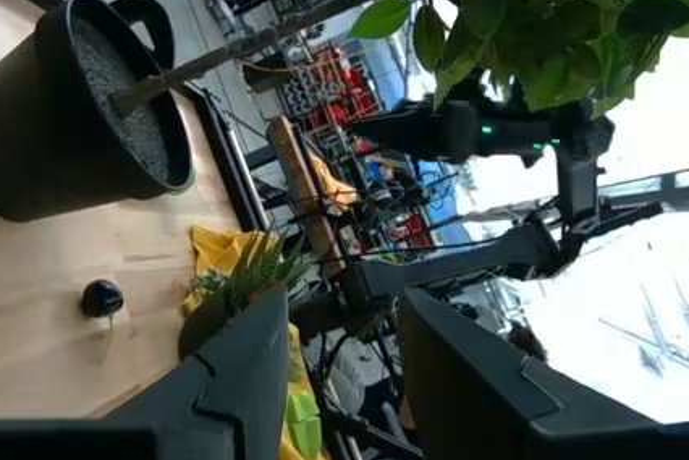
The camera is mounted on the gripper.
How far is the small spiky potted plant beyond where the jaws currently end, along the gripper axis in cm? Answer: 31 centimeters
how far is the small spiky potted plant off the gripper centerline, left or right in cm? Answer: Left 4 centimeters
